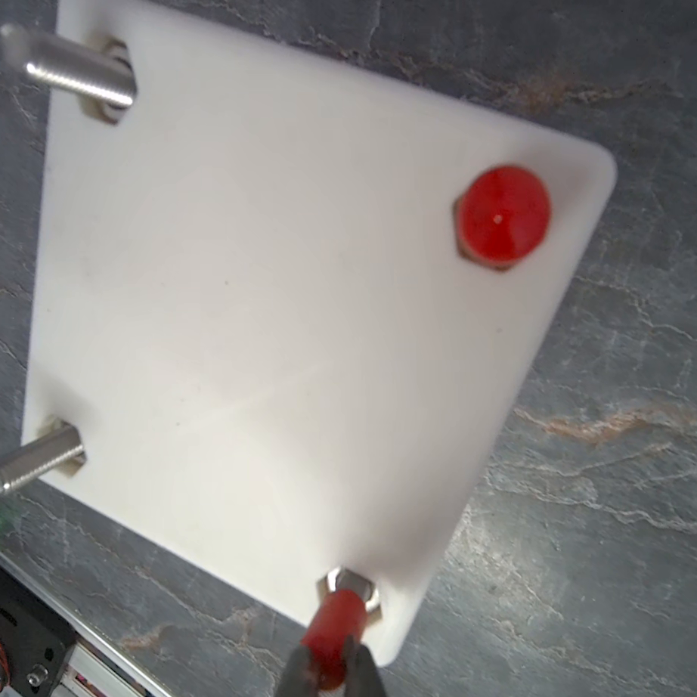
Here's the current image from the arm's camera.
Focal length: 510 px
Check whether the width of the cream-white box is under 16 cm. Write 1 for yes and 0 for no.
1

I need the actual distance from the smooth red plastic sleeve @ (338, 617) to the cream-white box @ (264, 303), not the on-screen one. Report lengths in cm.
6.0

